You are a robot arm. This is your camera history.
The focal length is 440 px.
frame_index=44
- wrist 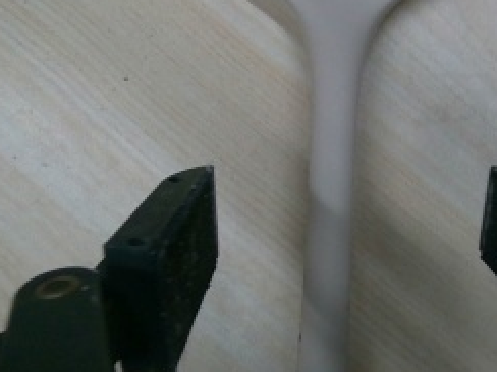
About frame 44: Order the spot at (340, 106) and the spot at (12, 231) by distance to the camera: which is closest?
The spot at (340, 106)

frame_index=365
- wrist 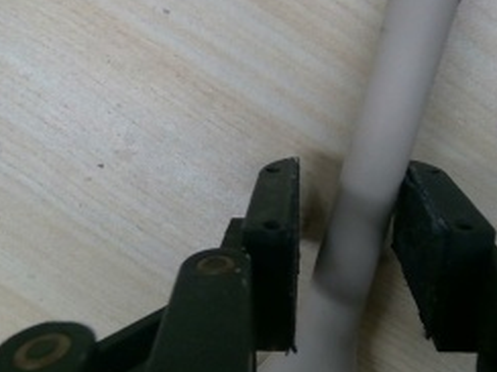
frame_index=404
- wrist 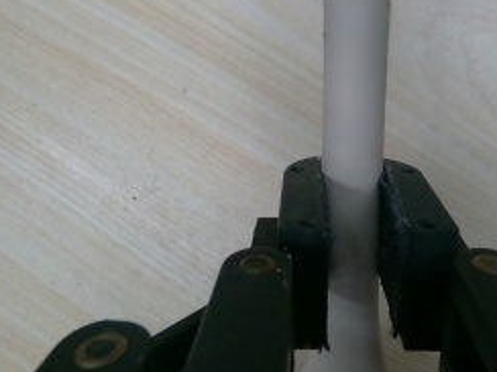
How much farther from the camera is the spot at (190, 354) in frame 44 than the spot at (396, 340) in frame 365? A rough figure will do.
3 centimeters

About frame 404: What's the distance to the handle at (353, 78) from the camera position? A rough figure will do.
Approximately 8 centimeters

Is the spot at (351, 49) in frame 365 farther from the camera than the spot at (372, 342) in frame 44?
No

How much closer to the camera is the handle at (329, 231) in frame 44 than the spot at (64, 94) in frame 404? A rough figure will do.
4 centimeters

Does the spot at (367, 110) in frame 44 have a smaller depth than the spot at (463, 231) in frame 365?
No

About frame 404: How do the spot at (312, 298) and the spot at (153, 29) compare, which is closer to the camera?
The spot at (312, 298)

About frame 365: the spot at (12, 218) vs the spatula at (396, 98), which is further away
The spot at (12, 218)

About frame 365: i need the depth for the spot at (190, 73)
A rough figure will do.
Approximately 11 centimeters

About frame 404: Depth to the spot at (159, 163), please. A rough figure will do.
Approximately 16 centimeters

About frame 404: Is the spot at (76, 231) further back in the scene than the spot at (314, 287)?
Yes

